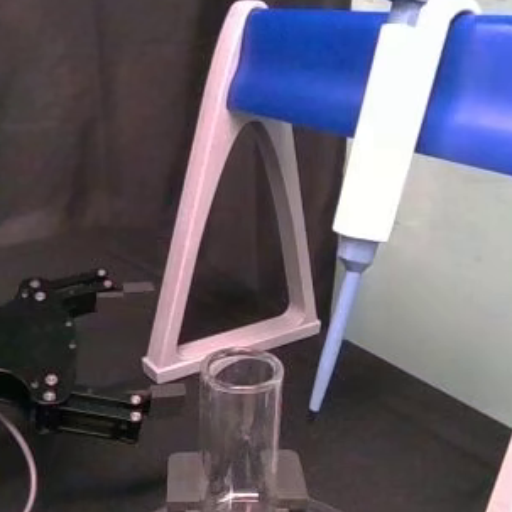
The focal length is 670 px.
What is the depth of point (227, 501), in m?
0.142
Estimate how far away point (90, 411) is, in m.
0.329
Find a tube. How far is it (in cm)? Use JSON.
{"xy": [249, 511], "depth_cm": 14.1}
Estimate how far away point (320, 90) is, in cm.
39.2
